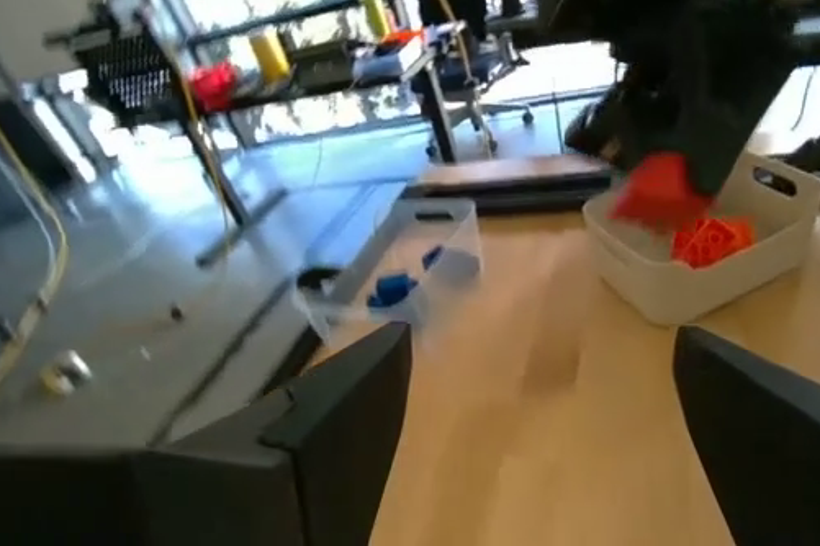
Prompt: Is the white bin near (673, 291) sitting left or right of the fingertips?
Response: I'd say right.

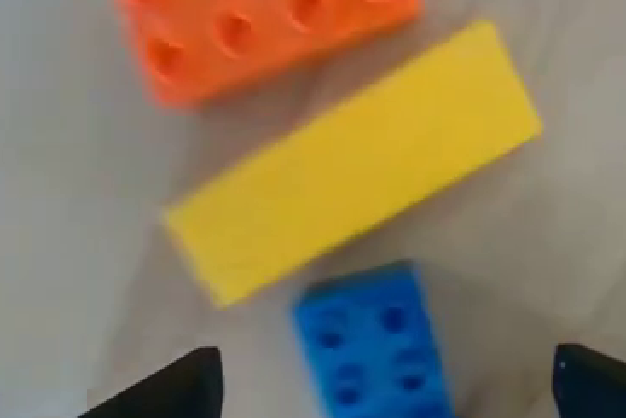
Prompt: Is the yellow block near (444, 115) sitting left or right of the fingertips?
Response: I'd say right.

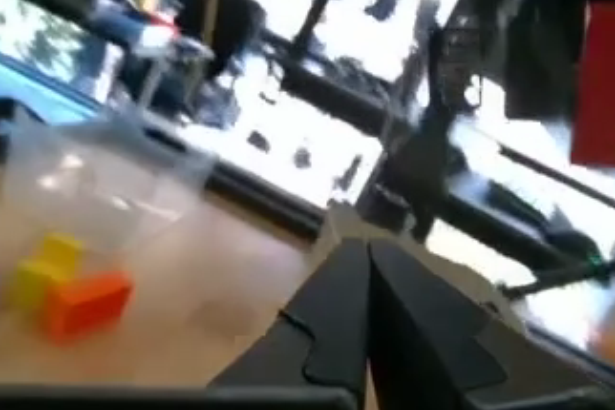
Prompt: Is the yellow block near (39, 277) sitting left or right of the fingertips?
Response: I'd say left.

